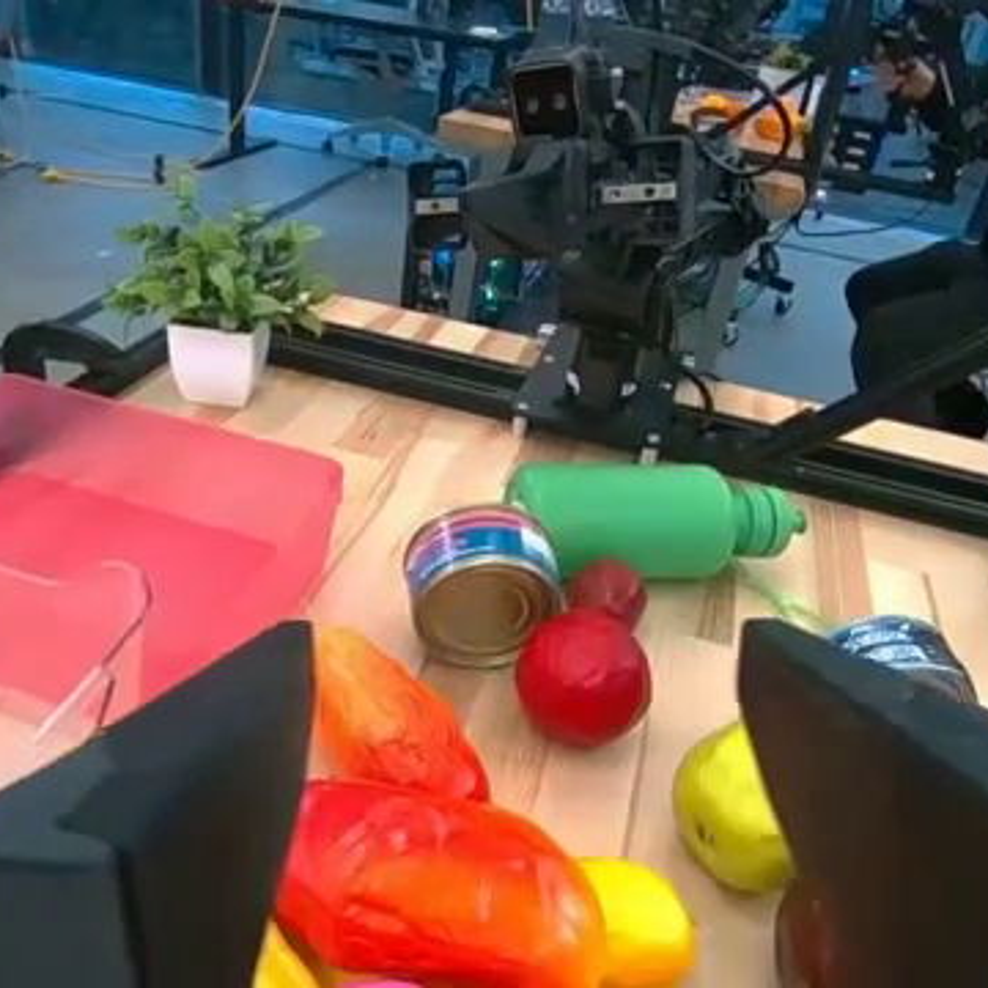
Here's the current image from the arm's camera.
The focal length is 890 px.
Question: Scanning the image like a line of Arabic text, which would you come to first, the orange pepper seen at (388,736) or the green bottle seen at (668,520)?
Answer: the green bottle

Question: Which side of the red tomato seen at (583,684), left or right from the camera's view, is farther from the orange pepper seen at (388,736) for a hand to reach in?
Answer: right

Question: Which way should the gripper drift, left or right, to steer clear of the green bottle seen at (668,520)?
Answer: left

